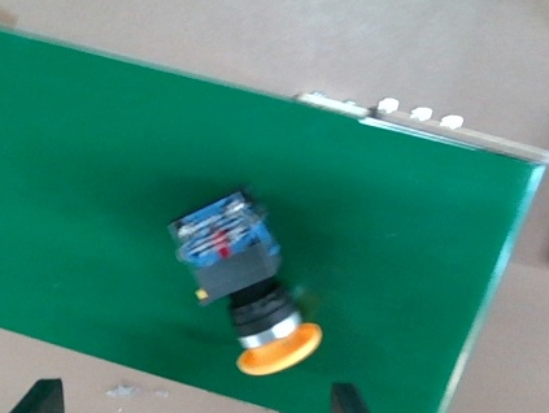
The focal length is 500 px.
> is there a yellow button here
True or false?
True.
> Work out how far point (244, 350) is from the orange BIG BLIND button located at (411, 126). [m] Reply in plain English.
I don't see any orange BIG BLIND button in this image.
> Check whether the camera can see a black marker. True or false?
False.
